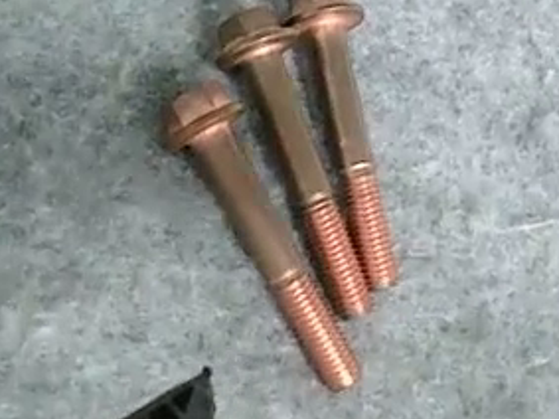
**The spot at pixel (297, 83) closer than 300mm to the lens?**
yep

**Which is the more faraway one, the spot at pixel (22, 22) or the spot at pixel (469, 68)? Tell me briefly.**
Probably the spot at pixel (469, 68).

**Depth of the spot at pixel (129, 253) from the viewer, in mm? Tell me briefly.**
Close to 196mm.

